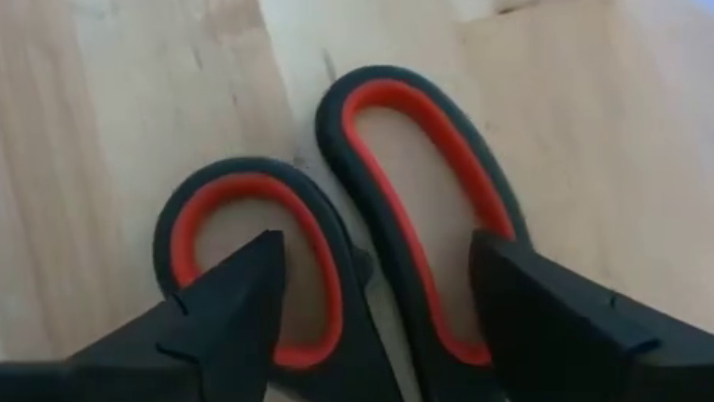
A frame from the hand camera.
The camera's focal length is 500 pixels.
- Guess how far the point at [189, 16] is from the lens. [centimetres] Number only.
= 10.1
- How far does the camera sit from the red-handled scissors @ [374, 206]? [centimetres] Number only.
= 9.7
